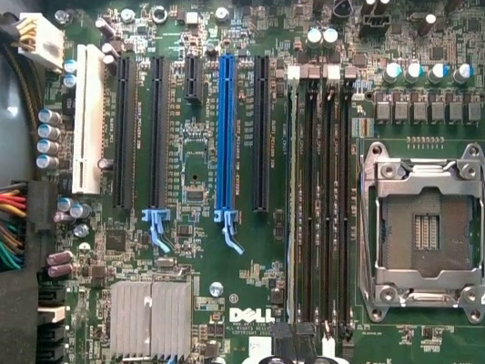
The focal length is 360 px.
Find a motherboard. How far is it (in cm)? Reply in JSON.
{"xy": [262, 163], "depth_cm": 20.7}
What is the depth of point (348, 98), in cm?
20.6
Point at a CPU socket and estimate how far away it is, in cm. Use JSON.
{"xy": [424, 232], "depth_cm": 20.4}
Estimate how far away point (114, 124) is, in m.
0.22
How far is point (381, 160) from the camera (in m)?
0.21
